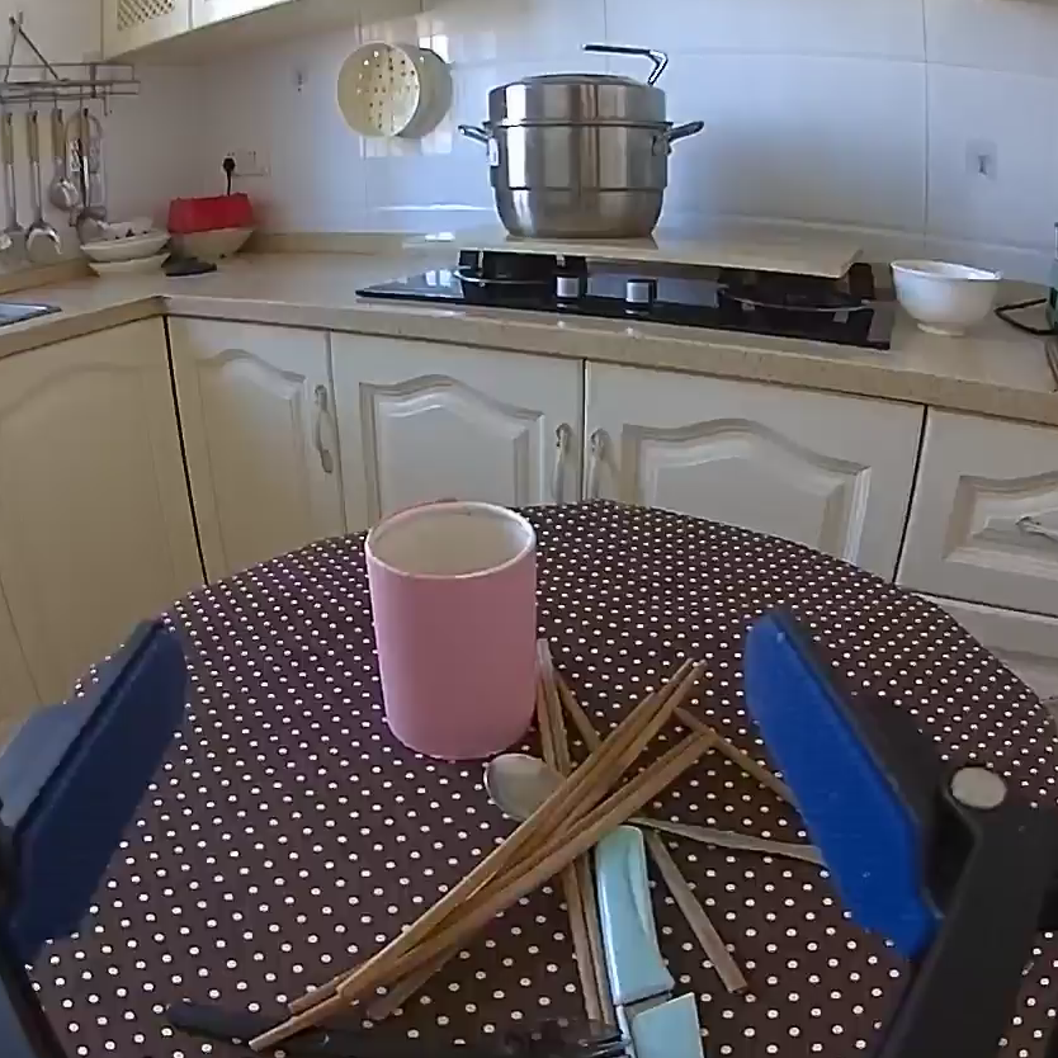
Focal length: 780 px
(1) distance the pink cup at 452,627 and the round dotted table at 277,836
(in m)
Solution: 0.129 m
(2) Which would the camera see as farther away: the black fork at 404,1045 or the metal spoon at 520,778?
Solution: the metal spoon
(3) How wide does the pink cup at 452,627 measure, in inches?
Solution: 3.1 in
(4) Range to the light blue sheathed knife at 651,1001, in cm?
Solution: 22.0 cm
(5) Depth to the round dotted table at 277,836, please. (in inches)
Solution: 12.3 in
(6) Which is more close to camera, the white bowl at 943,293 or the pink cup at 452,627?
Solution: the pink cup
